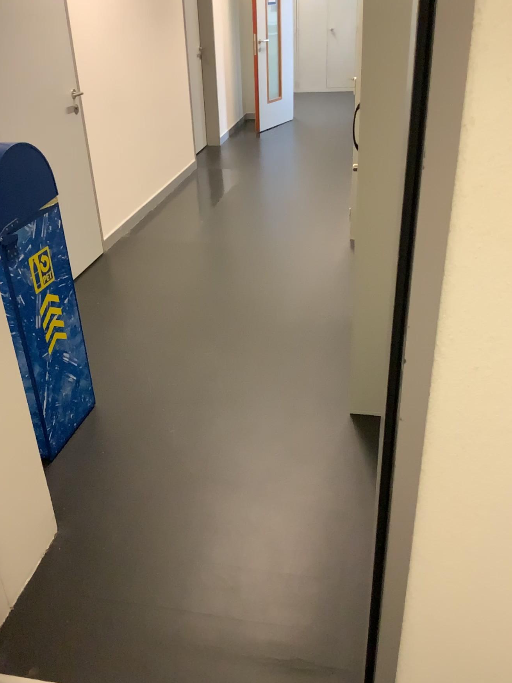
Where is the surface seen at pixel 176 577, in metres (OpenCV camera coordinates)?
(-0.23, 0.67, 1.78)

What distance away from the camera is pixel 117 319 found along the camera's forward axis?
3.26 meters

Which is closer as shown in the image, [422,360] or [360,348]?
[422,360]

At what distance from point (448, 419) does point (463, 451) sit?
0.19 ft

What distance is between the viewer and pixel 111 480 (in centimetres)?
217

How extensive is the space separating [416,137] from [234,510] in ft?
5.18

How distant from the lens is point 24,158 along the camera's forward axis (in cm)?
194

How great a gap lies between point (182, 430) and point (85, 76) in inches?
102

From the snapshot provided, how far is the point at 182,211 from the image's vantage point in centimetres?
486

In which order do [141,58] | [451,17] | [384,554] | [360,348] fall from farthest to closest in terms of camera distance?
[141,58], [360,348], [384,554], [451,17]

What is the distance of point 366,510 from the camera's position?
2006 millimetres

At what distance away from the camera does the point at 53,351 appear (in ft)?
7.33

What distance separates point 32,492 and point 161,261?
2.36 m

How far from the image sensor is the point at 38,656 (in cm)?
158

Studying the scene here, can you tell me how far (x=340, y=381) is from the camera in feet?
8.63

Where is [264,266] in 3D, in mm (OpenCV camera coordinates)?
(50, -458, 3802)

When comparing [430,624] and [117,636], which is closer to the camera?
[430,624]

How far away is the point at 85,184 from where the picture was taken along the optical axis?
12.2 feet

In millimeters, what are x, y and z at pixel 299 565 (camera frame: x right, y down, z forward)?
(125, 645, 1815)

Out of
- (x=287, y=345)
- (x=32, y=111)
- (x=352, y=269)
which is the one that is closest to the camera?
(x=352, y=269)

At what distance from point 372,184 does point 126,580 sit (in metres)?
1.53

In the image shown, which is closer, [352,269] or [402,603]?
[402,603]

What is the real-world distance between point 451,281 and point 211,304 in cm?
266
